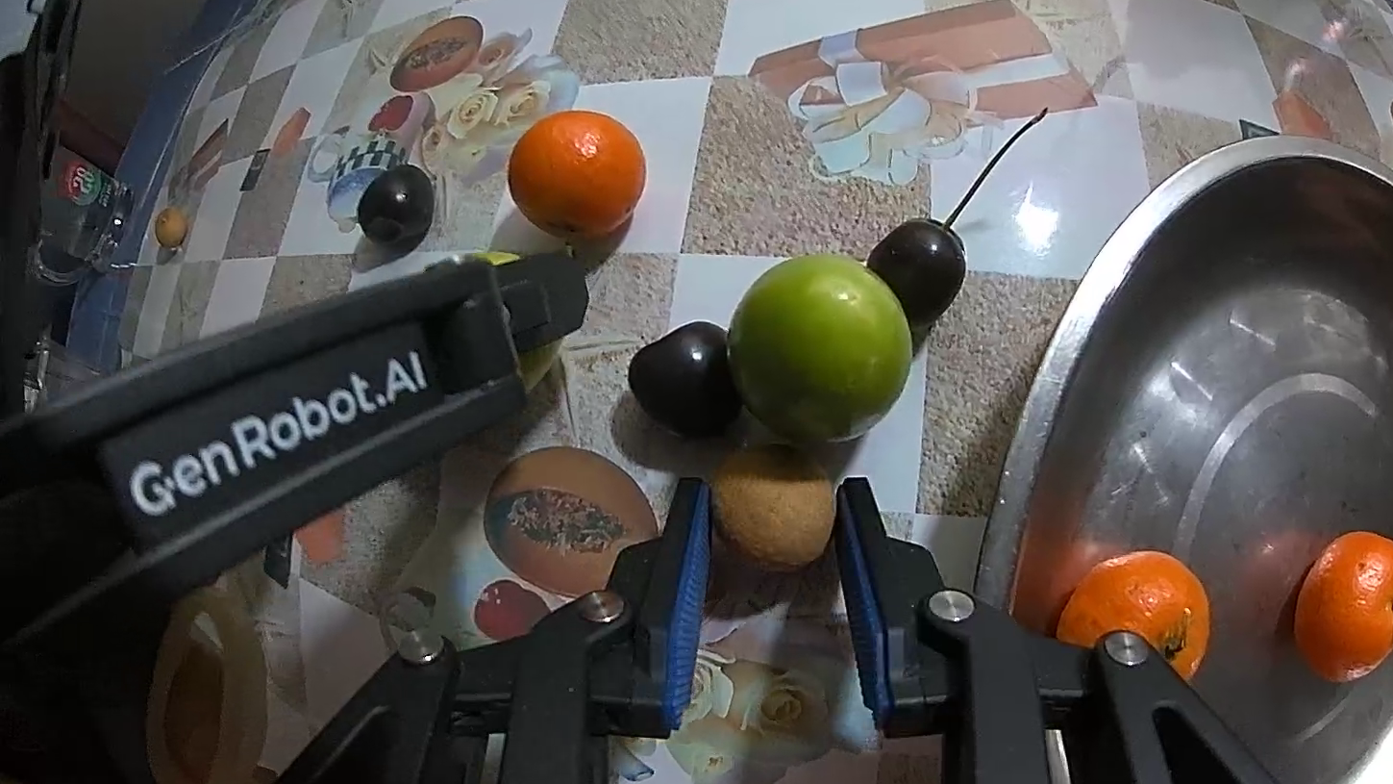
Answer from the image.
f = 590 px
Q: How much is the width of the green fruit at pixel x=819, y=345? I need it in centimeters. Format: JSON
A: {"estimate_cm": 3.2}
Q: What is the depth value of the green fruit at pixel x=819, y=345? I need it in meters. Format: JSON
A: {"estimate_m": 0.093}
